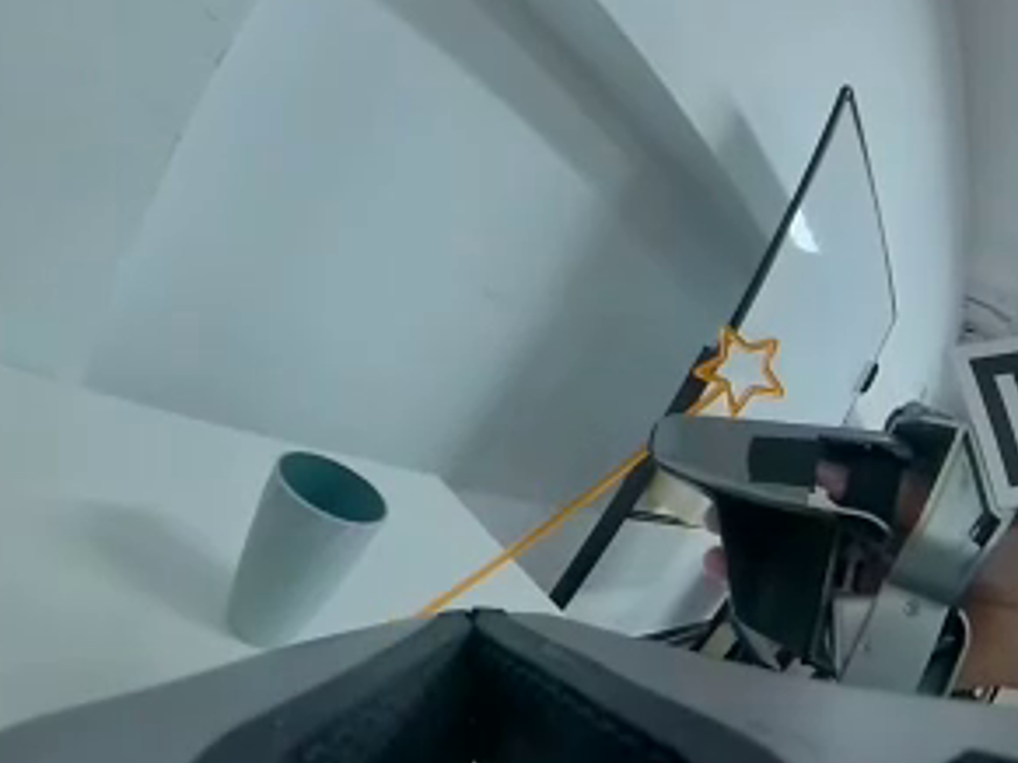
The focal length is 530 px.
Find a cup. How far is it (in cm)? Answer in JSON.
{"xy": [316, 519], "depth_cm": 29.1}
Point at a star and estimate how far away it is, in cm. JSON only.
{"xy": [725, 369], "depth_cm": 25.3}
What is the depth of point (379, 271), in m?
0.808
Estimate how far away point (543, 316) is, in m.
1.038
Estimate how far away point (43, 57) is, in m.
0.349
